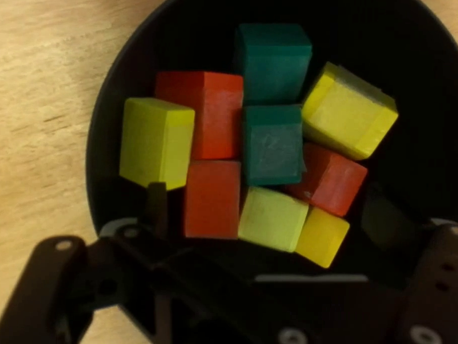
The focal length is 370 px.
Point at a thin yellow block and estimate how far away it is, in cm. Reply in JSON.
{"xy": [349, 112], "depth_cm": 17.5}
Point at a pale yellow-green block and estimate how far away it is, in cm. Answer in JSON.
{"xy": [158, 119], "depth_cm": 15.6}
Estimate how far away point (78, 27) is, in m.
0.20
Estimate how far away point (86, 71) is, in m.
0.20
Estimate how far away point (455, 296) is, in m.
0.08
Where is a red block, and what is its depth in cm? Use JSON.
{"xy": [207, 91], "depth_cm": 16.5}
